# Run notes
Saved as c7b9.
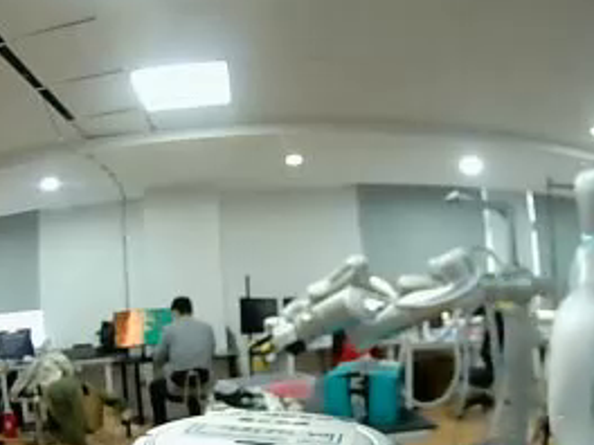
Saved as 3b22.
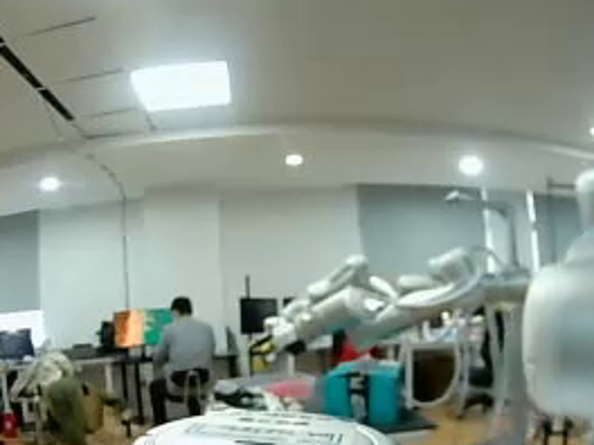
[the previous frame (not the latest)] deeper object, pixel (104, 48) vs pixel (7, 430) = pixel (7, 430)
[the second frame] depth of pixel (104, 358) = 4.08 m
